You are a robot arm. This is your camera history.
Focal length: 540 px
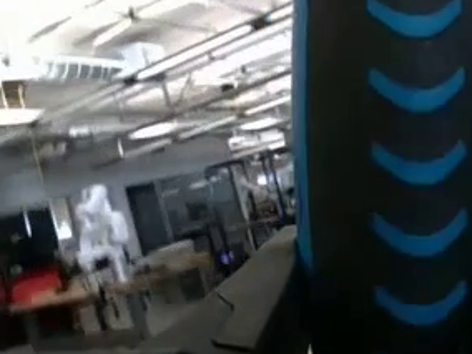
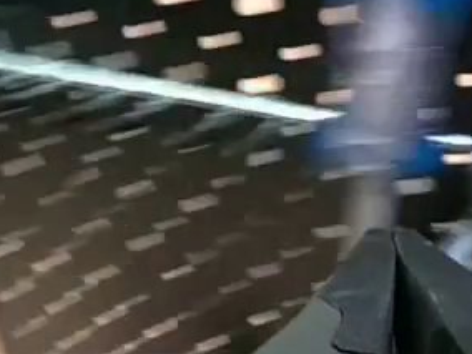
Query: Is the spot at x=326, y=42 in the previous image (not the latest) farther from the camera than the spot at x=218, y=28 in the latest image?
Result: No.
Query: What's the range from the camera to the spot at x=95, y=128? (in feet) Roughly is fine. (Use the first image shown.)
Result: 17
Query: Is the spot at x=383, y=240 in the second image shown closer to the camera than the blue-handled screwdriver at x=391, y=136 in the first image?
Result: No.
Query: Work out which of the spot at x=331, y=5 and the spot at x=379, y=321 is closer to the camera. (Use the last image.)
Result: spot at x=379, y=321
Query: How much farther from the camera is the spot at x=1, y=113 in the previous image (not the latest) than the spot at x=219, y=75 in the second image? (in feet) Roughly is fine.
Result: 16
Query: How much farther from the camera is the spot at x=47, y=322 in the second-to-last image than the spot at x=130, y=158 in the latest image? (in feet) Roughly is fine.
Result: 13
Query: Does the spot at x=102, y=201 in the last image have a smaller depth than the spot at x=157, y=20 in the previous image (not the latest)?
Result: Yes.
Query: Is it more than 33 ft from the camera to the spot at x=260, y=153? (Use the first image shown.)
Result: No.
